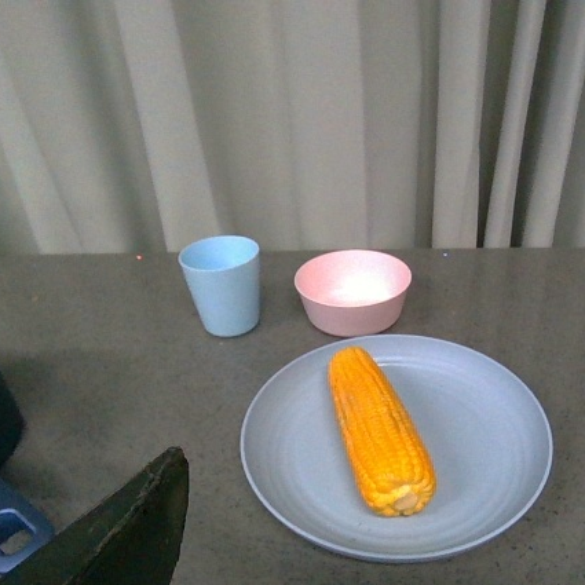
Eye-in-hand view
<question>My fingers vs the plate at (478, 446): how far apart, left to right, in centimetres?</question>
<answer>Right by 7.5 centimetres.</answer>
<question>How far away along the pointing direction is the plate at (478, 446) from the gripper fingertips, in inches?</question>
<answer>9.6 inches.</answer>
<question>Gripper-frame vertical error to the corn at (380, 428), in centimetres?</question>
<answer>Down by 17.1 centimetres.</answer>
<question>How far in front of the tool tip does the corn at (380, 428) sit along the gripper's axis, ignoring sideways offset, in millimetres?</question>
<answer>216 millimetres.</answer>
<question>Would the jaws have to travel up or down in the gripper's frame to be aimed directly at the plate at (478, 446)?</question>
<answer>Down.</answer>
